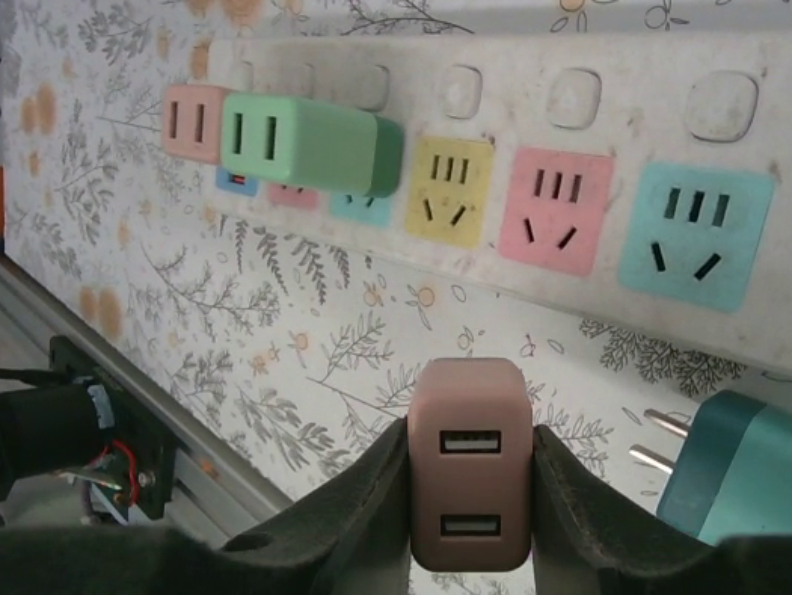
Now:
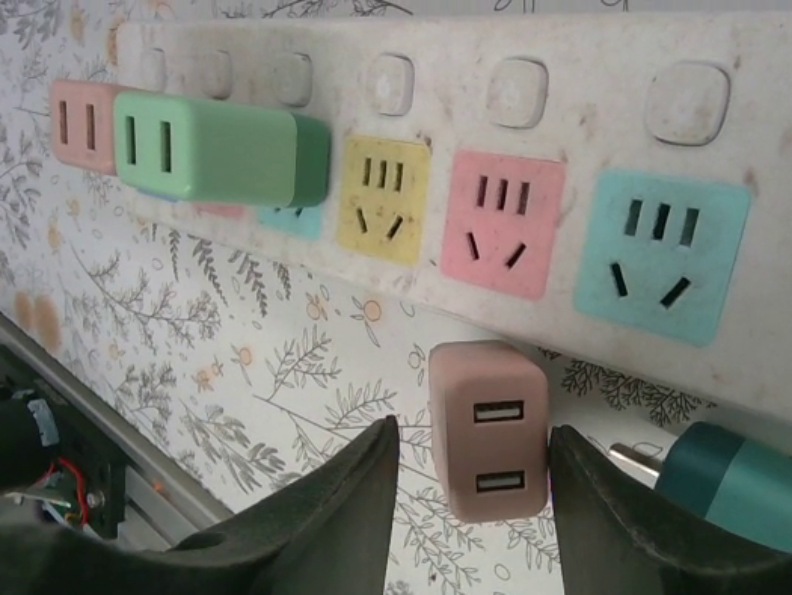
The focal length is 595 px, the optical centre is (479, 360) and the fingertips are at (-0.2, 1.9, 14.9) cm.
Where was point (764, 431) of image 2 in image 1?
[782, 398]
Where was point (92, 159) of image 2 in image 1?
[199, 150]
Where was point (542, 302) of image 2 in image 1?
[589, 278]
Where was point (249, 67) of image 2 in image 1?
[332, 77]
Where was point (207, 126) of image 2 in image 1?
[308, 120]
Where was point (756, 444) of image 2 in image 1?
[776, 409]
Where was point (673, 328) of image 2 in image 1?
[704, 297]
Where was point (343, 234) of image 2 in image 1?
[410, 222]
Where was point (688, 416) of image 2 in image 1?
[715, 386]
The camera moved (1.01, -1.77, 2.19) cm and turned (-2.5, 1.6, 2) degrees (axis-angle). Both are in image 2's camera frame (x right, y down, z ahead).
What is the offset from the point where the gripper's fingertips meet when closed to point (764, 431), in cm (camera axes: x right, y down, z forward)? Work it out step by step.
Same point in image 1: (782, 398)
Lens distortion: small
With the camera's turn undone = (782, 398) rotated by (2.5, -1.6, -2) degrees = (762, 362)
Parallax in y = 362 - 431 = -69 px
Pixels from centre = 362 - 360 = 2 px
Depth = (focal length * move down - pixels from centre * move ahead) / parallax = (595 * (-1.77) - 2 * 2.19) / (-69) = (-1053.15 - 4.38) / (-69) = -1057.53 / (-69) = 15.3 cm
Right of the camera = (x - centre x) * depth / focal length = (764 - 479) * 15.3 / 595 = 7.3 cm
Down from the camera = (y - centre y) * depth / focal length = (431 - 360) * 15.3 / 595 = 1.8 cm
Offset = (right, down, depth) - fingertips = (7.3, 1.8, 15.3) - (-0.2, 1.9, 14.9) = (7.5, -0.1, 0.4) cm
Is that point where the fingertips would close? no
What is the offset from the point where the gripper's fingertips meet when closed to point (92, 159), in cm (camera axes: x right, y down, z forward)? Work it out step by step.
Same point in image 1: (199, 150)
Lens distortion: small
With the camera's turn undone = (199, 150) rotated by (2.5, -1.6, -2) degrees = (166, 128)
Parallax in x = 166 - 92 = 74 px
Pixels from centre = 166 - 479 = -313 px
Depth = (focal length * move right - pixels from centre * move ahead) / parallax = (595 * 1.01 - (-313) * 2.19) / 74 = (600.95 - (-685.47)) / 74 = 1286.42 / 74 = 17.4 cm
Right of the camera ≈ -11.5 cm
Down from the camera ≈ -5.9 cm
Offset = (right, down, depth) - fingertips = (-11.5, -5.9, 17.4) - (-0.2, 1.9, 14.9) = (-11.3, -7.8, 2.5) cm
Is that point where the fingertips would close? no
